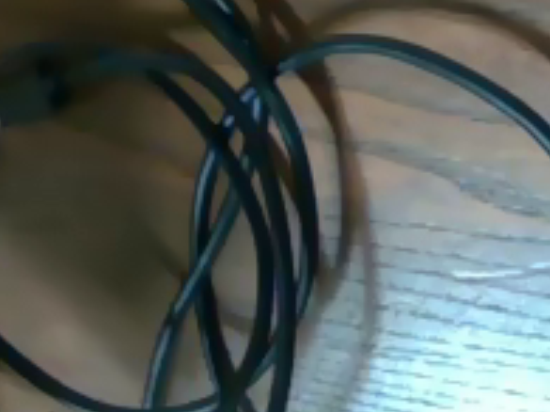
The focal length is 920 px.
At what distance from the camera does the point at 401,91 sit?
8.96 inches

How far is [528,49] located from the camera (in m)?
0.209

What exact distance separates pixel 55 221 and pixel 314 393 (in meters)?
0.100

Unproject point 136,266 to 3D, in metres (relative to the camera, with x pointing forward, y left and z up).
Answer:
(0.282, 0.041, -0.018)

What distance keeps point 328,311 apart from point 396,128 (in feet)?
0.180

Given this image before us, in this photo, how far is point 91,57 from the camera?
0.898 ft

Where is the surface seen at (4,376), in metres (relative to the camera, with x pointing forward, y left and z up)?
(0.321, 0.091, -0.058)

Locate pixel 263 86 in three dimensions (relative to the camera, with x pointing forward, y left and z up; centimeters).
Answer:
(24.1, 0.2, 3.2)

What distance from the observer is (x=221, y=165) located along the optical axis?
25.4 cm

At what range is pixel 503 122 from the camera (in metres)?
0.216

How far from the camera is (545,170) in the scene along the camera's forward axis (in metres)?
0.213

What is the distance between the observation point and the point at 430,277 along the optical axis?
234mm

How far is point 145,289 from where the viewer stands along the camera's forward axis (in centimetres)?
28.2

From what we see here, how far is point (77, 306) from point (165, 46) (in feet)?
0.297

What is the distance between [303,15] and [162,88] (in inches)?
1.93

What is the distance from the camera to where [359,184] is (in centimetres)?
23.9
